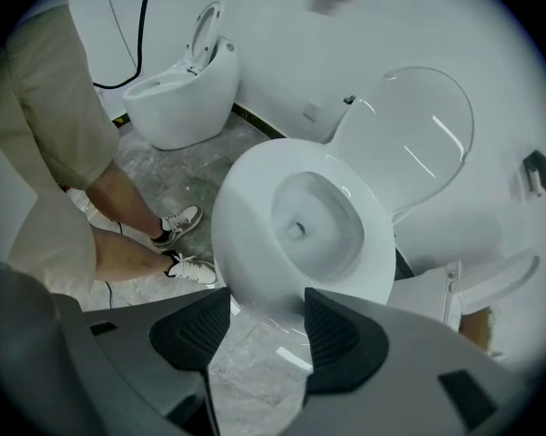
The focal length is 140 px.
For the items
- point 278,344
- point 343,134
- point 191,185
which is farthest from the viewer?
point 191,185

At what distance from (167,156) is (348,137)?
0.981 metres

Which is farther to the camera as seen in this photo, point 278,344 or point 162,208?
point 162,208

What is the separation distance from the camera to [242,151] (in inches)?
34.52

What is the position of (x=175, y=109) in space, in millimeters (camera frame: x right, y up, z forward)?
(-488, 562, 513)

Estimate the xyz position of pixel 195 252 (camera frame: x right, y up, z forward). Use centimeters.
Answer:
(-35.4, -15.9, 57.5)

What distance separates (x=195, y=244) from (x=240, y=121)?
1039 mm

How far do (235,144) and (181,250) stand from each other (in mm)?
762

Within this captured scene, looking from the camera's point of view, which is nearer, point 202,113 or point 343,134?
point 343,134

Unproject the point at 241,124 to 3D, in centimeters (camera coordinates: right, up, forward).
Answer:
(-24.7, 76.3, 100.1)

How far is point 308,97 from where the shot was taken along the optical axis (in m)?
0.637

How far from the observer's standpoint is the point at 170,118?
543 mm

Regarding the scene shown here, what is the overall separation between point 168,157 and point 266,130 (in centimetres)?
73.1

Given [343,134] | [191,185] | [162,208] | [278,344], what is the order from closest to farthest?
[343,134], [278,344], [162,208], [191,185]

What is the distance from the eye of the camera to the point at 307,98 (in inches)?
25.37

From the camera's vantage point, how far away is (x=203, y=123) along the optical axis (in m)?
0.705

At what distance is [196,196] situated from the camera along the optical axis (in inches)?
26.48

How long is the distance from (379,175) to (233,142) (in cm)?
89.7

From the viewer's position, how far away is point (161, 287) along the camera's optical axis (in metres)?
0.473

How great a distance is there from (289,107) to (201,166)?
66.0 cm

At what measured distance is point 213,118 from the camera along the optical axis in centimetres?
71.6

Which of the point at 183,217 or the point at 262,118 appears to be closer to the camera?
the point at 183,217

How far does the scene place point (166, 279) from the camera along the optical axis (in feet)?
1.624
